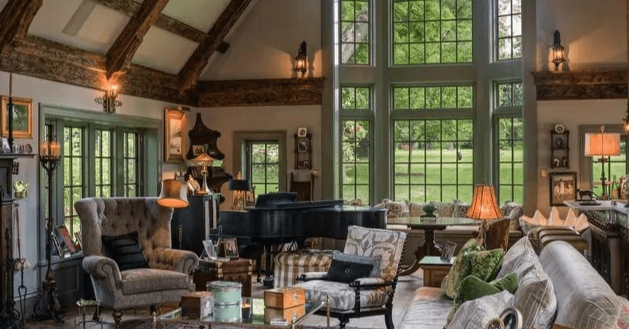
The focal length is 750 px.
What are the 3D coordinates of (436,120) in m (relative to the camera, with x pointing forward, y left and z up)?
(12.27, -1.98, 0.72)

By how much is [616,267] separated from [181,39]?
6.49m

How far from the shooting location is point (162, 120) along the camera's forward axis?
11019 millimetres

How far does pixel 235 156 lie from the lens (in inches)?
485

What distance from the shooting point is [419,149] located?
40.4 ft

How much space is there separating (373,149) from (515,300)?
8.36 m

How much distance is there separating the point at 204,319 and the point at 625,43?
841cm

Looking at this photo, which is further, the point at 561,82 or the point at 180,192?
the point at 561,82

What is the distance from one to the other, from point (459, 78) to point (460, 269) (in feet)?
22.8

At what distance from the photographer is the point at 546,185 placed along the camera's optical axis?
1131cm

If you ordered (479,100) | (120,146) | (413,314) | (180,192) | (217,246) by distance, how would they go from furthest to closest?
(479,100) > (120,146) > (217,246) > (180,192) > (413,314)

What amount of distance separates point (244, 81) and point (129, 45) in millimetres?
3231

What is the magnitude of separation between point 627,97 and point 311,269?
5927 mm

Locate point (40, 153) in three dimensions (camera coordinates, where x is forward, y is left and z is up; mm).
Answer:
(7853, 2879, 116)

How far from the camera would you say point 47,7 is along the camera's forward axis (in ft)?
25.4

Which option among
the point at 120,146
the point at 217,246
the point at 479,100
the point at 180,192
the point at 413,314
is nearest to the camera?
the point at 413,314

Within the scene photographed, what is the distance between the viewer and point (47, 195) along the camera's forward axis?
8219 millimetres

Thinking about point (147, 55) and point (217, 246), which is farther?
point (147, 55)

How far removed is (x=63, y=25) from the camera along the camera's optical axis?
8.20m

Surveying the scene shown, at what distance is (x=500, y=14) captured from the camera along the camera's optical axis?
11.9 metres

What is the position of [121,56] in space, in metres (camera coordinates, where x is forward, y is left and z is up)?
(9.30, 2.40, 1.34)

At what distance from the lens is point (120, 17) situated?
8984 millimetres
